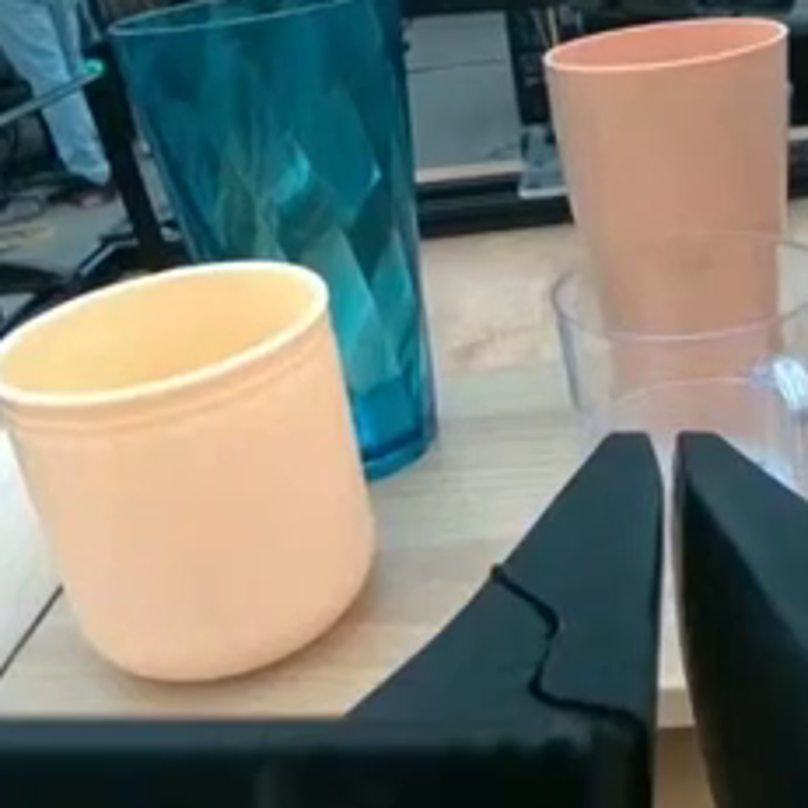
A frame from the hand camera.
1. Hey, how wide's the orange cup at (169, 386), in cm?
7.8 cm
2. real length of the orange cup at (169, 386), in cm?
11.4 cm
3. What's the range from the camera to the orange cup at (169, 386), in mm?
257 mm
